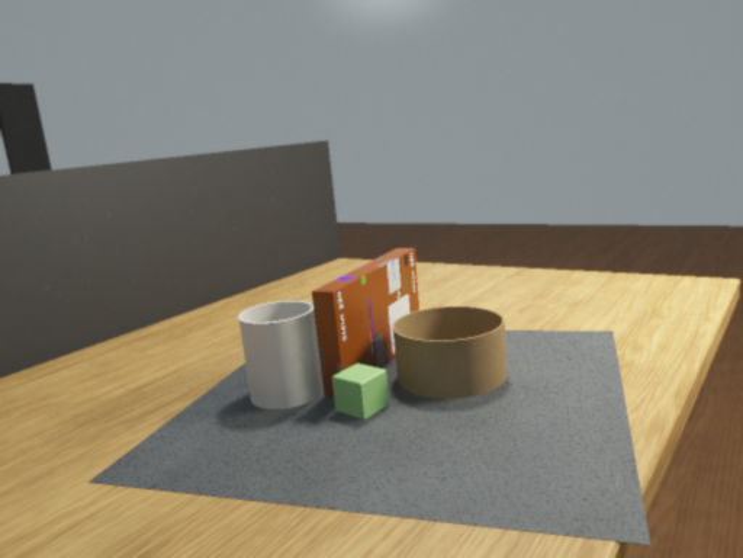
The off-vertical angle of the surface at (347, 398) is 0°.
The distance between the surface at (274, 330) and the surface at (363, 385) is 106 mm.
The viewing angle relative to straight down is 77°.
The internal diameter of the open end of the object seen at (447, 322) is 115 mm.
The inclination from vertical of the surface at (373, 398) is 0°.
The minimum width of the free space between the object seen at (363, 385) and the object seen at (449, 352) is 33 mm.
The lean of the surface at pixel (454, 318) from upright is 0°.
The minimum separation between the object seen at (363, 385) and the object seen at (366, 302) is 11 mm.
